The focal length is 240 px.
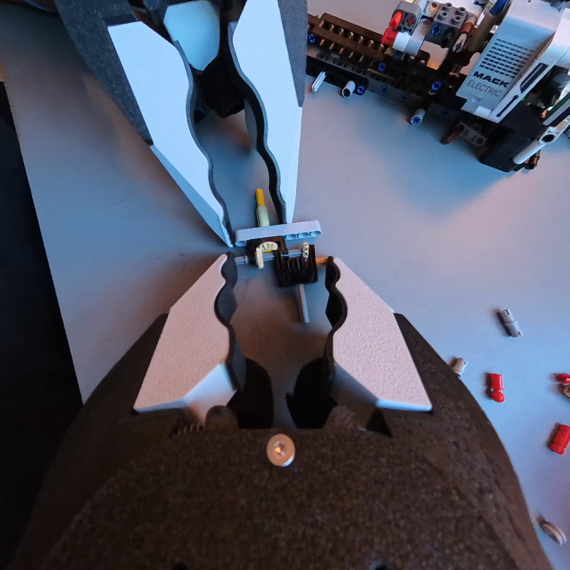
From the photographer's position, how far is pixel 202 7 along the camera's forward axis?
110 millimetres

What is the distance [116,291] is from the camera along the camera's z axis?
149 mm

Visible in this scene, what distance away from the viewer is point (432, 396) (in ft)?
0.21

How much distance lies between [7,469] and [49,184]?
0.558 ft

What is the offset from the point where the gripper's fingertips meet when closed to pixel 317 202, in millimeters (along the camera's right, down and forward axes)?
(23, -42, 13)

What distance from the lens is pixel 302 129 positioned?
18.0 centimetres

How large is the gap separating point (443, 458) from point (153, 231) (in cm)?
17.8

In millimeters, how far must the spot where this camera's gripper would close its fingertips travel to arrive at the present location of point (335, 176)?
74

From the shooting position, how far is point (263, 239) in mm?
149

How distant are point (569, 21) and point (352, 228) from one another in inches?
5.37

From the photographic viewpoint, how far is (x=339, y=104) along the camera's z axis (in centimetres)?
18.5

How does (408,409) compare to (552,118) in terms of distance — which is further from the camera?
(552,118)

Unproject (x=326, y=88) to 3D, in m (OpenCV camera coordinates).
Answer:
(0.033, -0.155, 0.189)

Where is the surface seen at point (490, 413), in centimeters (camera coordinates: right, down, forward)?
(11.4, 7.1, 13.2)

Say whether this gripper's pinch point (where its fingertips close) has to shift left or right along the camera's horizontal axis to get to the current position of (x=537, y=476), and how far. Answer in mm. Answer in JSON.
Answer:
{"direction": "right", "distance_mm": 133}

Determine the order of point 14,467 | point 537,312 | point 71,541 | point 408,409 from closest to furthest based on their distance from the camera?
point 71,541
point 408,409
point 14,467
point 537,312

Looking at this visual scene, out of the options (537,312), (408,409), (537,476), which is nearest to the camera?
(408,409)

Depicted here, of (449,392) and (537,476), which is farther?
(537,476)

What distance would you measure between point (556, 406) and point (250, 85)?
233 millimetres

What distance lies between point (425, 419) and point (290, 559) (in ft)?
0.14

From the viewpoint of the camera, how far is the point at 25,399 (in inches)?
4.52

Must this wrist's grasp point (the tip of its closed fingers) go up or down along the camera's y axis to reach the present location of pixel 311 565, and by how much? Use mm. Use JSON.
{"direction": "down", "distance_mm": 58}

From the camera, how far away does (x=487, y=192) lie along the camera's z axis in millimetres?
166

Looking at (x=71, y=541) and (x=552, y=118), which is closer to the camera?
(x=71, y=541)

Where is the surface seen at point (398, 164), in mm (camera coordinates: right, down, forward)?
(82, -87, 172)

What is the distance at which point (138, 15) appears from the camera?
0.348ft

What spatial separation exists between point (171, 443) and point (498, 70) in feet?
0.72
